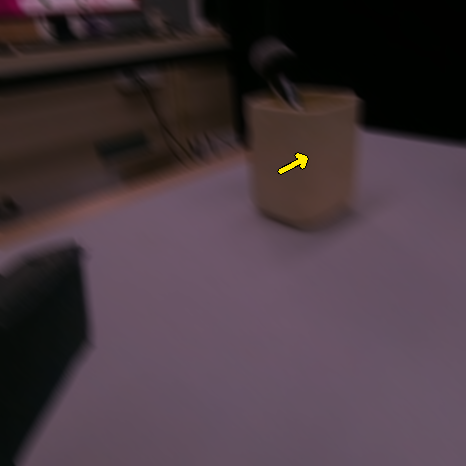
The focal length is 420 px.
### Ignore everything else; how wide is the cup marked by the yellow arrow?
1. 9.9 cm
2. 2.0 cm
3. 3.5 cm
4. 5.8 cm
1

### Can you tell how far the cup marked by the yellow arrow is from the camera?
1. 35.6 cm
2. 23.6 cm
1

